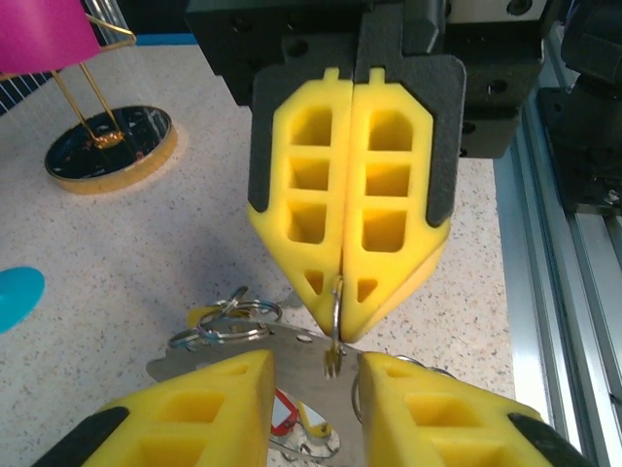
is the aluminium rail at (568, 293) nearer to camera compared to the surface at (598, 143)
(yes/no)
Yes.
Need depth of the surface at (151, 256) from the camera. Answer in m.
Approx. 0.356m.
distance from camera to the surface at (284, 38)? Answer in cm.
Approx. 10.5cm.
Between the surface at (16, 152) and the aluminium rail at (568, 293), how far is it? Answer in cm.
Approx. 65.1cm.
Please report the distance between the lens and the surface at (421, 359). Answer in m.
Approx. 0.262m.
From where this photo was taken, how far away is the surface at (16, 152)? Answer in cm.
Approx. 50.4cm.
